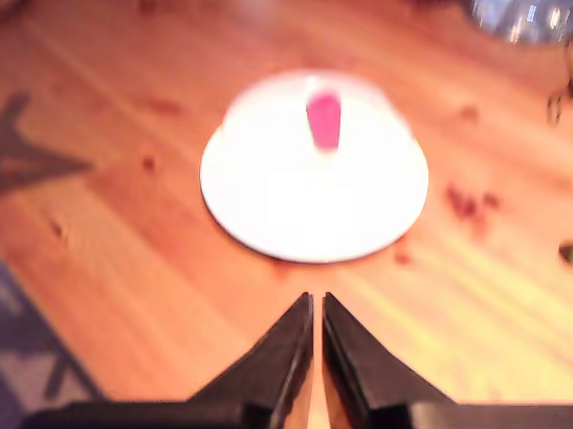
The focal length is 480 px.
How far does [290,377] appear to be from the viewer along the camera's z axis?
0.087m

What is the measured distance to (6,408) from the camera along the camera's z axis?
12.45 inches

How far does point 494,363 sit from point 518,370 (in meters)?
0.016

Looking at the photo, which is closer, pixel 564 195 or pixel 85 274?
pixel 85 274

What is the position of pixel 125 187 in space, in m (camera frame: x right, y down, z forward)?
(-0.145, -0.024, 0.439)

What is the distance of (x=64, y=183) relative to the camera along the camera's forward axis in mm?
442

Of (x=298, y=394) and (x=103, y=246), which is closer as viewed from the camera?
(x=298, y=394)

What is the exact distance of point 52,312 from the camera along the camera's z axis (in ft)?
1.180

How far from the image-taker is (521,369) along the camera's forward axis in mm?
329

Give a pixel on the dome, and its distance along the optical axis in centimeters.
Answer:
(282, 163), 44.7 centimeters

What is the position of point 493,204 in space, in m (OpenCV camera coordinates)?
(0.188, -0.009, 0.425)

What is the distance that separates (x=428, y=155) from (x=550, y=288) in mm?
165

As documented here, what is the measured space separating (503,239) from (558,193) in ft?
0.280

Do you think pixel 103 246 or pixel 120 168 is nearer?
pixel 103 246

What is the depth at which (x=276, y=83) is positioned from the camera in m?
0.528

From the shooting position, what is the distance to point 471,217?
416 mm

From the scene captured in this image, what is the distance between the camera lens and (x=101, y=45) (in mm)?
586

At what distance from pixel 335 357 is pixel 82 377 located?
0.285m
